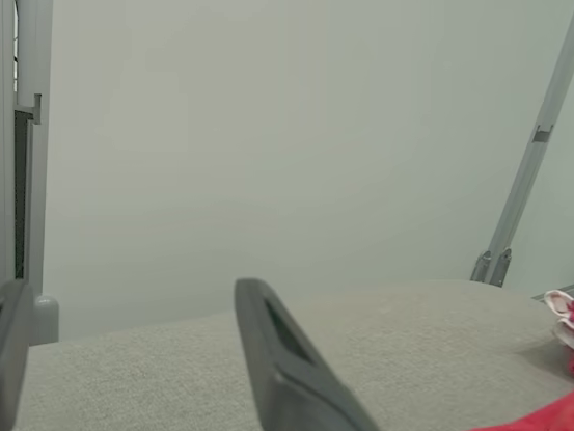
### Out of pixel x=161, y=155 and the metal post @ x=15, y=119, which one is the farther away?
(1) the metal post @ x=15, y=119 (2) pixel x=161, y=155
(2)

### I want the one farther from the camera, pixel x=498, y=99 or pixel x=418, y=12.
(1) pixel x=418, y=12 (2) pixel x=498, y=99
(2)

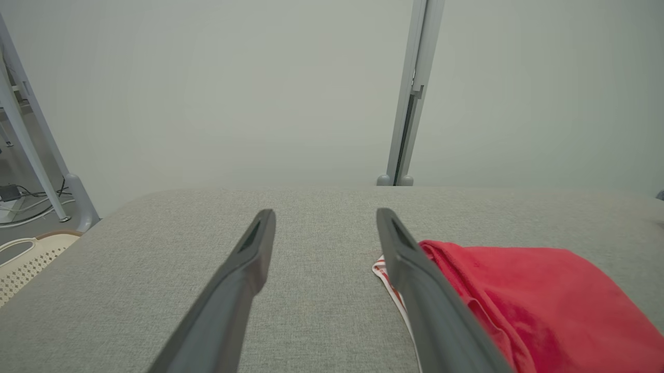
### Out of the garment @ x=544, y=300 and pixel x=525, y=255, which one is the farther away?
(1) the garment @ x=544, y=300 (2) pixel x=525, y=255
(2)

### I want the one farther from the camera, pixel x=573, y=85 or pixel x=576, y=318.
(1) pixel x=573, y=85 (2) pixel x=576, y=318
(1)

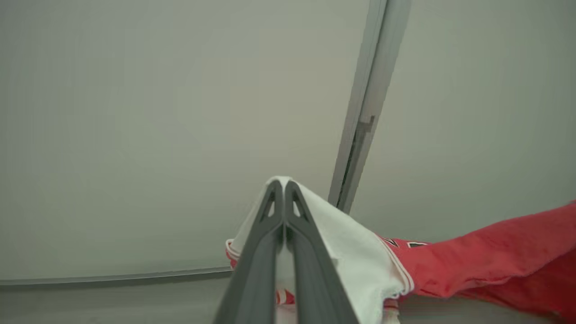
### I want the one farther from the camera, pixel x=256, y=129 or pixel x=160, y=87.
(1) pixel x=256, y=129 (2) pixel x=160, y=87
(1)

